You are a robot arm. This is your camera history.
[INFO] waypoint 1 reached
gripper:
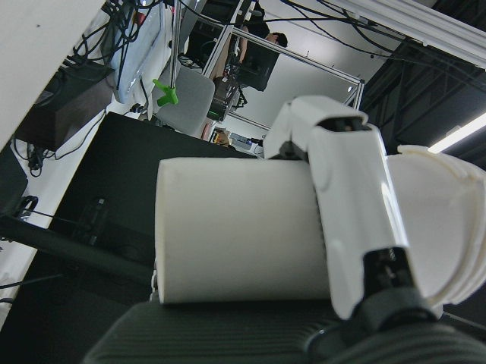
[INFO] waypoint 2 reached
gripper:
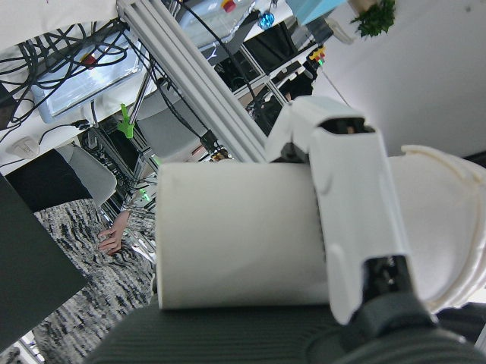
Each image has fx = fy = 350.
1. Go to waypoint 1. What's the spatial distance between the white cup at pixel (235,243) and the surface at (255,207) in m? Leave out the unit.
0.012
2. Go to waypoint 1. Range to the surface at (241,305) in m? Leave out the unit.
0.103
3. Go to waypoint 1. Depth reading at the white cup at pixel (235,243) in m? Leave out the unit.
0.099
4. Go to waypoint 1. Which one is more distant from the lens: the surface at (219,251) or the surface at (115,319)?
surface at (115,319)
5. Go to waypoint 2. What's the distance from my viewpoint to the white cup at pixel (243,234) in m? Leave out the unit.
0.098
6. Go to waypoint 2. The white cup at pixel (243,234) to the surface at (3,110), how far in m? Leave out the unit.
0.711
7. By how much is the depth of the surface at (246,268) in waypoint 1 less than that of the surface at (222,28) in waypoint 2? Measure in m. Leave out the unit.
0.874
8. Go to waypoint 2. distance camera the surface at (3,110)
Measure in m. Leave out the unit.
0.638
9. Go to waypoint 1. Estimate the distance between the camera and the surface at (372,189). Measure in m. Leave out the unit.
0.086
